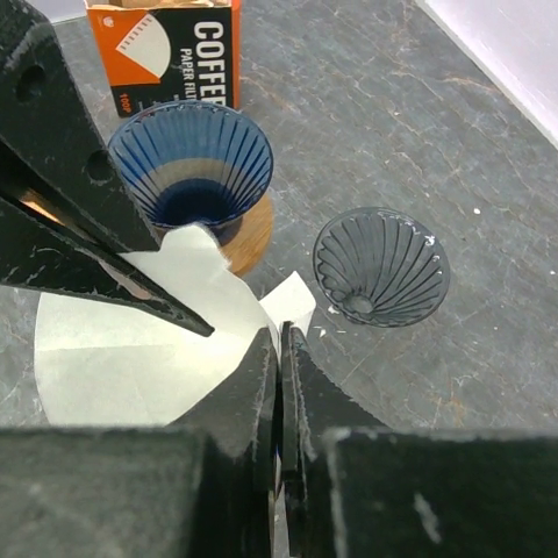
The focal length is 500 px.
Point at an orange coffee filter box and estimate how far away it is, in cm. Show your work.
Location: (166, 40)
Endpoints: (101, 58), (238, 58)
Span in pixels = 238 - 101 = 137 px
True span ≈ 13.6 cm
Depth = focal length * true span / span in pixels = 500 * 13.6 / 137 = 49.6 cm
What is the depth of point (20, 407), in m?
0.404
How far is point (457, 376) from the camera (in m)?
0.446
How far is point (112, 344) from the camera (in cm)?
18.7
